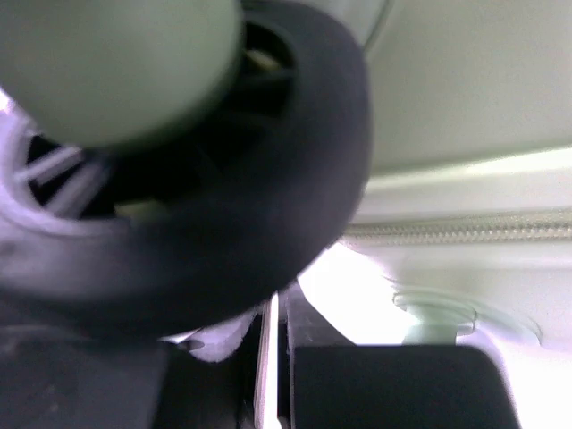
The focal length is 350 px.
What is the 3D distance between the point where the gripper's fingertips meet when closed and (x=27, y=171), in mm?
105

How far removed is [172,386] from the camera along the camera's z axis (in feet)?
0.121

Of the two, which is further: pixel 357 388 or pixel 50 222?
pixel 50 222

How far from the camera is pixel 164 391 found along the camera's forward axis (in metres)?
0.034

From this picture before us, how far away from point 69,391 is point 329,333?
23mm

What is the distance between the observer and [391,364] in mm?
31

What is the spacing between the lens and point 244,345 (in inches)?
2.65

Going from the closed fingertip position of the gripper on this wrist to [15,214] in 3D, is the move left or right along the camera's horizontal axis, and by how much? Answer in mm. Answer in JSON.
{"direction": "left", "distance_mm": 35}

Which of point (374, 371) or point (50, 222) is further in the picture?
point (50, 222)

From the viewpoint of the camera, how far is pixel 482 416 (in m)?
0.028

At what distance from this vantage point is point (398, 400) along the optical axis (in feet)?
0.096

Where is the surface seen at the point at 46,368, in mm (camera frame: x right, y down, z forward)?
(-22, 14, 31)

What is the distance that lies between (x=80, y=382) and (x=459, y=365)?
33 millimetres

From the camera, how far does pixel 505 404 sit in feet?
0.095

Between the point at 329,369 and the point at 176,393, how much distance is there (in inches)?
0.71

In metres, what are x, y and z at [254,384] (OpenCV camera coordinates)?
(-0.008, 0.038, 0.079)

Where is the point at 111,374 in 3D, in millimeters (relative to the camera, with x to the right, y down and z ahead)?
(-15, 14, 31)

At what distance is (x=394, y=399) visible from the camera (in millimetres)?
29

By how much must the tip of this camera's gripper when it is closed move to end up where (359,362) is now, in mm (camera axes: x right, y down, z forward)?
(12, -6, -118)

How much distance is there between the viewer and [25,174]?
0.177 feet

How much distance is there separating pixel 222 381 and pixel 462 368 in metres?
0.033

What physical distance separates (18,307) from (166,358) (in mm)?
29

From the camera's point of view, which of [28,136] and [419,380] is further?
[28,136]
